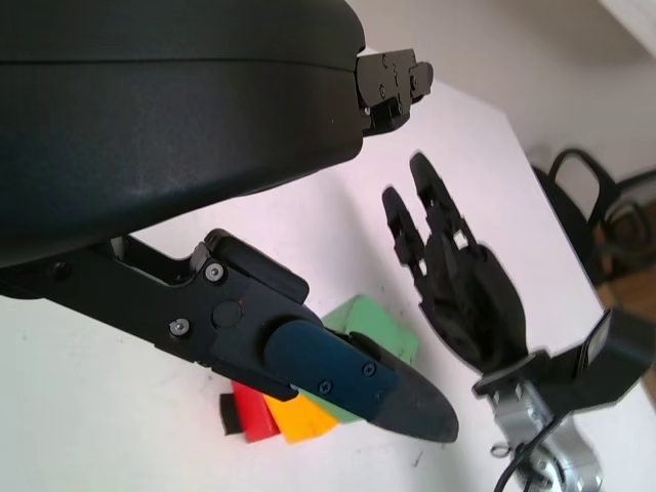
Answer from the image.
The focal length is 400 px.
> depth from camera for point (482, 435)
17 in.
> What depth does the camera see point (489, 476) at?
16 in.
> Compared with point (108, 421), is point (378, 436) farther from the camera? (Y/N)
Y.
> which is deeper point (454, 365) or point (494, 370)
Point (454, 365).
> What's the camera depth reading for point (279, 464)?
11 in.
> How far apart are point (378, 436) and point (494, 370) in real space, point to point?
5 in.
